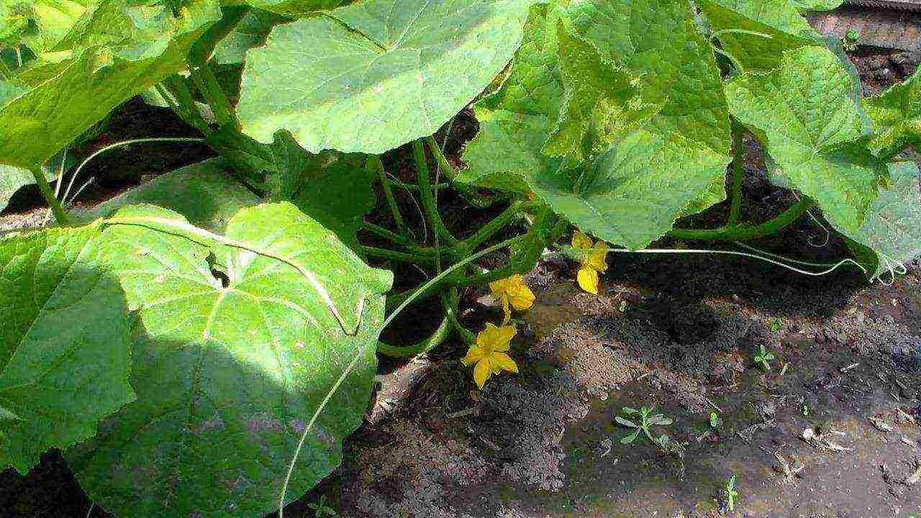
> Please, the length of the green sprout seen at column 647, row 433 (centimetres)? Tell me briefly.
About 5.0 cm.
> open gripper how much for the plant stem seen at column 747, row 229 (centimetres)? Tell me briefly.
Just about 1.0 cm.
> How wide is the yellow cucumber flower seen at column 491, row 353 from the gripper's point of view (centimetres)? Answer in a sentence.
My estimate is 4.4 cm.
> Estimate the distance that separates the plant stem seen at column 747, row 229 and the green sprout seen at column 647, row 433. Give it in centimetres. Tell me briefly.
approx 17.9 cm
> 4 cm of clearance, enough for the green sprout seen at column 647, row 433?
Yes
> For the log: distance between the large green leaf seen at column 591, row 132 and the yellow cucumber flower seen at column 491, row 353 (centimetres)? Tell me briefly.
~17.5 cm
